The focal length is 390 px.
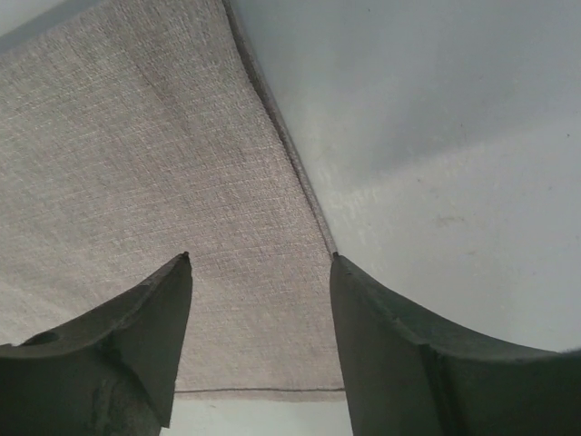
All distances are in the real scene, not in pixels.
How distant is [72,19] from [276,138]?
0.087 m

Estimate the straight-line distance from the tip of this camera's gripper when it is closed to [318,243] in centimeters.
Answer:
4.3

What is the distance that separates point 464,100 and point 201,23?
0.093 meters

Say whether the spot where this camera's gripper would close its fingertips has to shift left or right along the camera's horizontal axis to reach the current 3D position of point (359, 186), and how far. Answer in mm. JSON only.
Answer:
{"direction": "right", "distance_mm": 40}

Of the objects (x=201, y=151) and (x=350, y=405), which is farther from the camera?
(x=201, y=151)

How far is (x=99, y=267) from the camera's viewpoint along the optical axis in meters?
0.220

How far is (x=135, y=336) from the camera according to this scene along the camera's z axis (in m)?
0.081

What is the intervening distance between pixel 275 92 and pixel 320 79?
0.017 meters

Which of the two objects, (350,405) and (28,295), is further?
(28,295)

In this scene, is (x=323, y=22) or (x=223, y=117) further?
(x=223, y=117)

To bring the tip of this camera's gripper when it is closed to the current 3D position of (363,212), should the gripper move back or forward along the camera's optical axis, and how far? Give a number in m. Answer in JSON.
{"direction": "forward", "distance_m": 0.020}

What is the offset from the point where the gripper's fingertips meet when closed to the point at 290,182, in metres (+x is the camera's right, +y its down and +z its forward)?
(0.012, -0.032, 0.016)

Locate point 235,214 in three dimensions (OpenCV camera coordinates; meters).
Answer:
(-0.026, -0.002, 0.181)

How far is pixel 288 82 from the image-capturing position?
140mm

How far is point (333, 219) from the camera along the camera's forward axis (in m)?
0.174

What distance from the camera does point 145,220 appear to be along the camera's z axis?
19.2cm

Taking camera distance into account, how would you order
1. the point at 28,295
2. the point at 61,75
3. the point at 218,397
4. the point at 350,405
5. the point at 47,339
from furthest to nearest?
1. the point at 218,397
2. the point at 28,295
3. the point at 61,75
4. the point at 350,405
5. the point at 47,339

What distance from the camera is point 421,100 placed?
5.44 inches

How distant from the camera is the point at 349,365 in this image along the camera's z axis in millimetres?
116

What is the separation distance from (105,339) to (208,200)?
0.112 m

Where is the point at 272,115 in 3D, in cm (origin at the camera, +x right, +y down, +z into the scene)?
(-0.7, -3.9, 14.9)

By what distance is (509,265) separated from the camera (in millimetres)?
175

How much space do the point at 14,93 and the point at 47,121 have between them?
0.017 m

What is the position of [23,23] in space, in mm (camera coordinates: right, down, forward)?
(-102, -74, 141)

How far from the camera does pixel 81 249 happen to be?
21.2 cm

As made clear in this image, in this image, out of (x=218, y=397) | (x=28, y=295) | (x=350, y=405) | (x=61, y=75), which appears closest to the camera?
(x=350, y=405)

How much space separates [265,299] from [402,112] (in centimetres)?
12.1
